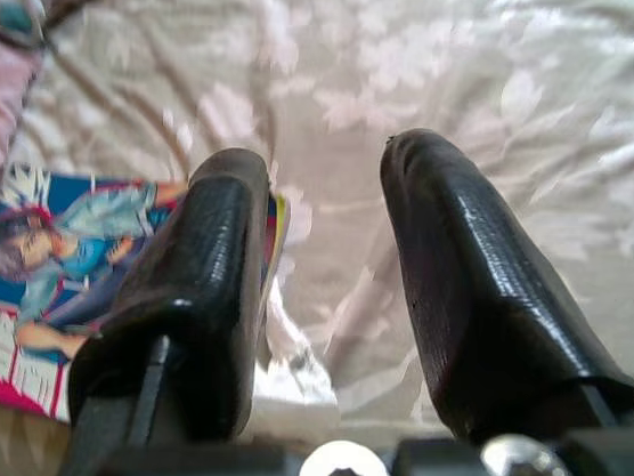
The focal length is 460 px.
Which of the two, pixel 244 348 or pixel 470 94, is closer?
pixel 244 348

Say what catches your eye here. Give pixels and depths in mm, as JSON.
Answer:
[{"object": "colourful comic book", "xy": [59, 283], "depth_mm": 273}, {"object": "pale floral bedsheet", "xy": [505, 79], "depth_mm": 296}]

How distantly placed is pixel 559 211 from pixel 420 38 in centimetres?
16.1

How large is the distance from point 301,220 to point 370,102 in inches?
3.88

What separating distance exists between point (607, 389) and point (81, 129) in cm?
36.7

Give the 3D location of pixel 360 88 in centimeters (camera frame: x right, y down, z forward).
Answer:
(3.0, -10.4, 31.3)

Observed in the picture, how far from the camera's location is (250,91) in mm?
328

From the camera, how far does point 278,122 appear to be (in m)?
0.311

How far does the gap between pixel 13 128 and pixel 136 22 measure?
0.440 ft

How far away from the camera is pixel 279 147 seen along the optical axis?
30.1 cm

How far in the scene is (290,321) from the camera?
248 mm

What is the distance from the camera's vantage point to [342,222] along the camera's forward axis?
271 mm

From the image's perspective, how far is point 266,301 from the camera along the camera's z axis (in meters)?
0.250

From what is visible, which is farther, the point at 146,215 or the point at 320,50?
the point at 320,50

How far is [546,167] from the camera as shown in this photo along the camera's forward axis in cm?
26.5

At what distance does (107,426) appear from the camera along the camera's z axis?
62 mm

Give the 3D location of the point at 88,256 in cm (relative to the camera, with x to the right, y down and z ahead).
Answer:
(-13.9, 1.1, 27.8)

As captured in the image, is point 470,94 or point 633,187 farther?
point 470,94
